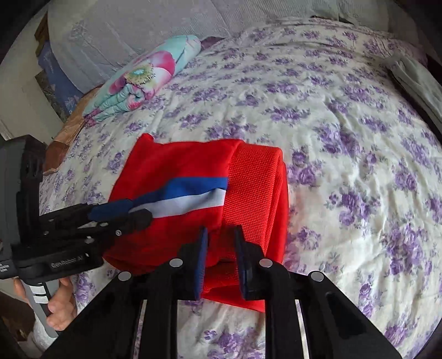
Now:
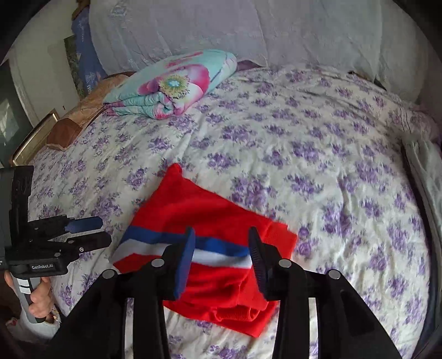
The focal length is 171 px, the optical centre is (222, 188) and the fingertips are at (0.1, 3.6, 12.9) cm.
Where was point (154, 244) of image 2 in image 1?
[126, 212]
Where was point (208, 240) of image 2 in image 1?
[178, 186]
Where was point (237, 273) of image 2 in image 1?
[210, 214]
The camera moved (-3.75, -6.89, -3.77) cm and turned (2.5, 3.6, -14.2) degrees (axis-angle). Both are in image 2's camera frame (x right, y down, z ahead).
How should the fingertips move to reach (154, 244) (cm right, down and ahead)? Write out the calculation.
Same point in image 1: (126, 212)
Lens distortion: too large to triangulate
Estimated depth ≈ 20.5 cm
Right of the camera ≈ -9.0 cm
Down from the camera ≈ 7.4 cm
From the fingertips = (right, down, depth) - fingertips = (-9.0, 7.4, 20.5) - (0.1, 3.6, 12.9) = (-9.1, 3.8, 7.6) cm
Would closing now pinch that exact spot? no
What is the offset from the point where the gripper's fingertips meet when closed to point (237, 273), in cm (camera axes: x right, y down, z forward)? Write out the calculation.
Same point in image 1: (210, 214)
Lens distortion: too large to triangulate
Estimated depth ≈ 15.9 cm
Right of the camera ≈ 1.6 cm
Down from the camera ≈ 8.7 cm
From the fingertips = (right, down, depth) - fingertips = (1.6, 8.7, 15.9) - (0.1, 3.6, 12.9) = (1.5, 5.1, 3.0) cm
Would closing now pinch that exact spot? no
